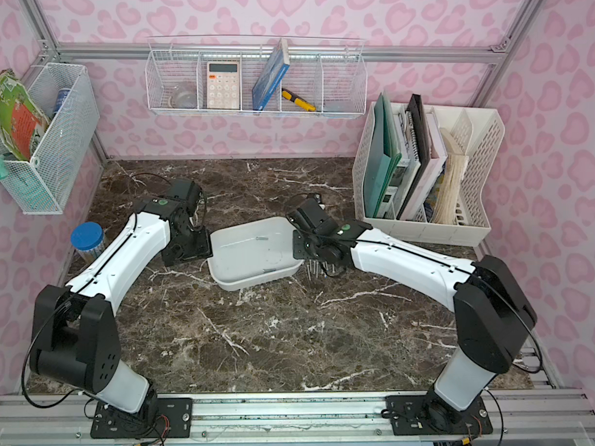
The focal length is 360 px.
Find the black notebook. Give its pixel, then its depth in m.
(416, 122), 0.892 m
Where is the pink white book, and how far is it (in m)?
(436, 158), 0.804 m
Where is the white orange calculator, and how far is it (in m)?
(223, 79), 0.966 m
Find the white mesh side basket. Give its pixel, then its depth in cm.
(43, 182), 74.2 cm
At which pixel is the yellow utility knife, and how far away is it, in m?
(291, 96), 0.999 m
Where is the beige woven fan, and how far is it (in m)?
(456, 162), 0.915 m
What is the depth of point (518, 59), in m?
0.955
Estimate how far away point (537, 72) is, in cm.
89.6
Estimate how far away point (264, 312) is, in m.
0.893
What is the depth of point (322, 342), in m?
0.849
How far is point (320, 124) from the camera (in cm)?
118.5
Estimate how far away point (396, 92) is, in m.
1.092
